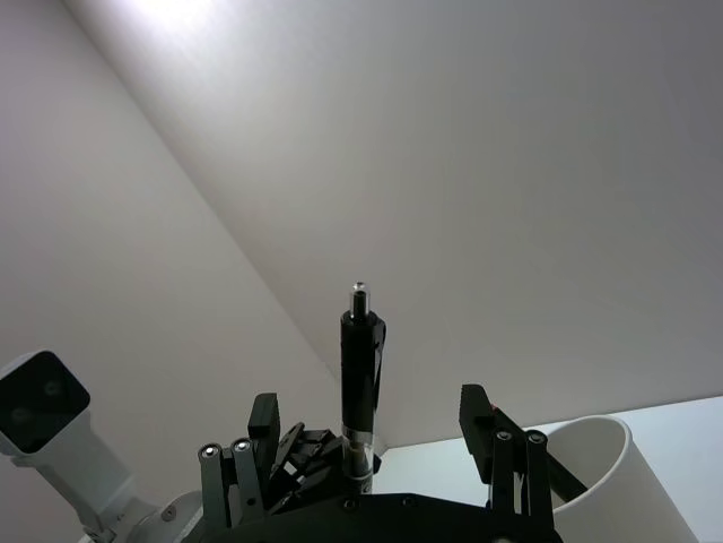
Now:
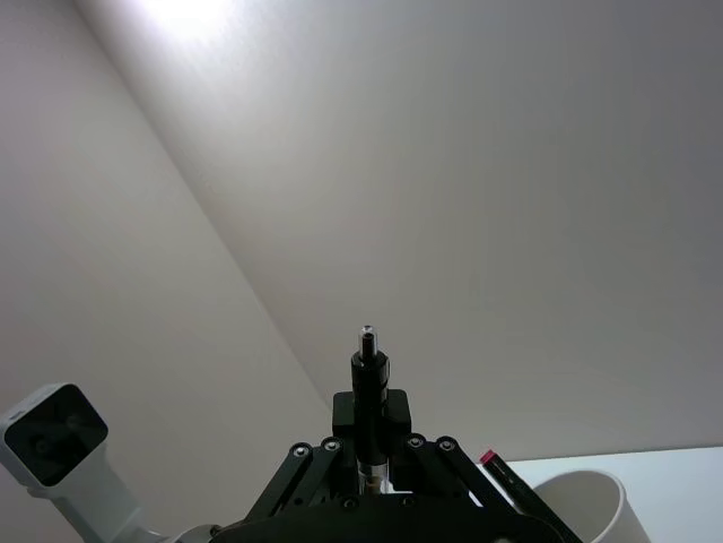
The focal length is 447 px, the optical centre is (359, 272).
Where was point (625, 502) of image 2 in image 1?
[630, 443]
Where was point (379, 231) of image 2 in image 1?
[374, 199]
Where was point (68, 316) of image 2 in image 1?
[74, 309]
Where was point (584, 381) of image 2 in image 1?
[593, 335]
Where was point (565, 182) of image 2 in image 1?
[559, 124]
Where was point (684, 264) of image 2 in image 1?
[689, 199]
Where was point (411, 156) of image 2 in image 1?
[400, 116]
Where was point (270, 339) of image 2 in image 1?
[278, 322]
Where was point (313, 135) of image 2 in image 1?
[301, 105]
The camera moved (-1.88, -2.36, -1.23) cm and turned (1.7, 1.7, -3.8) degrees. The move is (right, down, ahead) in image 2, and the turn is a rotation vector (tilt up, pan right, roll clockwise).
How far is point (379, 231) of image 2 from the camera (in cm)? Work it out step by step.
Match in image 1: (374, 199)
Lens distortion: small
With the camera's turn undone = (374, 199) rotated by (-1.7, -1.7, 3.8) degrees = (365, 213)
Shift in y = 213 - 231 = -18 px
Pixels from centre = 213 - 272 = -59 px
Depth = (focal length · move down - pixels from centre · move ahead) / shift = (447 · (-2.36) - (-59) · (-1.23)) / (-18) = (-1054.92 - 72.57) / (-18) = -1127.49 / (-18) = 62.6 cm
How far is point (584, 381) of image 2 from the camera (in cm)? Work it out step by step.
Match in image 1: (593, 335)
Lens distortion: small
With the camera's turn undone = (593, 335) rotated by (-1.7, -1.7, 3.8) degrees = (572, 362)
Shift in y = 362 - 381 = -19 px
Pixels from centre = 362 - 272 = 90 px
Depth = (focal length · move down - pixels from centre · move ahead) / shift = (447 · (-2.36) - 90 · (-1.23)) / (-19) = (-1054.92 - (-110.7)) / (-19) = -944.22 / (-19) = 49.7 cm
